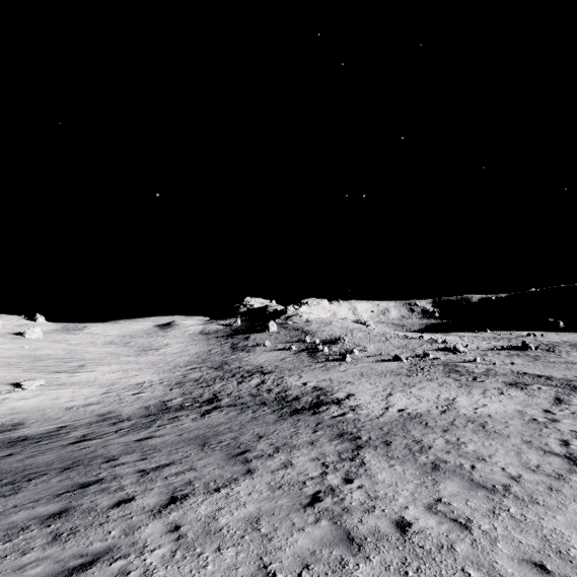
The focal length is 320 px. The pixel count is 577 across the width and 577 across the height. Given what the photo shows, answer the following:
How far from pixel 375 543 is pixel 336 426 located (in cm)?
905

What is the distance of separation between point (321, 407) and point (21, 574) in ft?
52.0

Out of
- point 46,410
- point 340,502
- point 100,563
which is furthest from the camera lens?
point 46,410

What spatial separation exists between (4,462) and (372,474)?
12.3 m

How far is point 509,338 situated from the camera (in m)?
71.5

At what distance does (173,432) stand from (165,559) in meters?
10.6

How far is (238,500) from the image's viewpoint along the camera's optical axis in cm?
702

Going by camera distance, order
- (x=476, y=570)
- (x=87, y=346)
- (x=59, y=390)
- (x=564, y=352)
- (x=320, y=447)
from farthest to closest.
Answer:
(x=87, y=346)
(x=564, y=352)
(x=59, y=390)
(x=320, y=447)
(x=476, y=570)

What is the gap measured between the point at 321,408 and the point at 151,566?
1490 centimetres

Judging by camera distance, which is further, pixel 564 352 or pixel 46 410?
pixel 564 352

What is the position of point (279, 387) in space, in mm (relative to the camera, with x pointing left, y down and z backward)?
(743, 9018, -28936)

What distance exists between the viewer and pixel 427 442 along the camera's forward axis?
11183mm

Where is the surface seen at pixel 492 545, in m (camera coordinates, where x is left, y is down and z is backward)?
(-3.30, 4.18, -5.11)

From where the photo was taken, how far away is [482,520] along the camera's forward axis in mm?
5889

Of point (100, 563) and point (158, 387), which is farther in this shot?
point (158, 387)

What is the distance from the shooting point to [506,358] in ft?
137

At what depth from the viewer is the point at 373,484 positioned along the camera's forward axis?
7747mm

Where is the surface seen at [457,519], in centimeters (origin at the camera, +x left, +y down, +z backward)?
(-319, 437, -595)

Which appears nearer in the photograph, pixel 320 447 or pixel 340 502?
pixel 340 502

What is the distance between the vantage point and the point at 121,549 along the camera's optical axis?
528cm

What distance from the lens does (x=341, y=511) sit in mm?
6378

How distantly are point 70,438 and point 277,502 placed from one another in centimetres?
1297

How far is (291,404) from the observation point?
21077 millimetres
